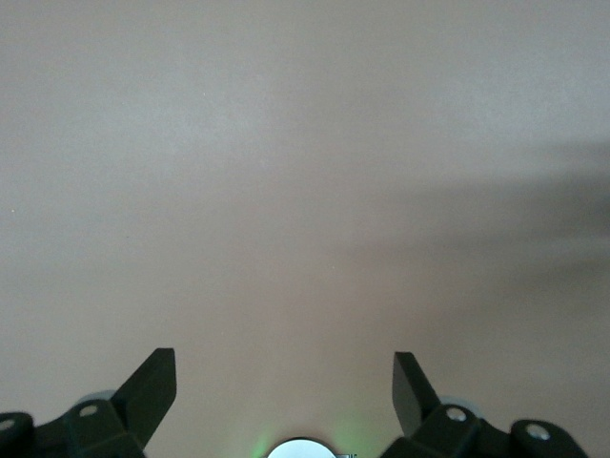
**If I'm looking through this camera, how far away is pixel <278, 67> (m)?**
0.57 metres

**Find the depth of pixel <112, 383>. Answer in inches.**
27 inches

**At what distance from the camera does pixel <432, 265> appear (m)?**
0.63 metres

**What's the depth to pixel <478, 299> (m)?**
0.64 metres

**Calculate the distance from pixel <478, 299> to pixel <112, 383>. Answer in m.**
0.69 metres

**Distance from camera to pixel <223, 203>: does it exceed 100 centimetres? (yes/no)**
no

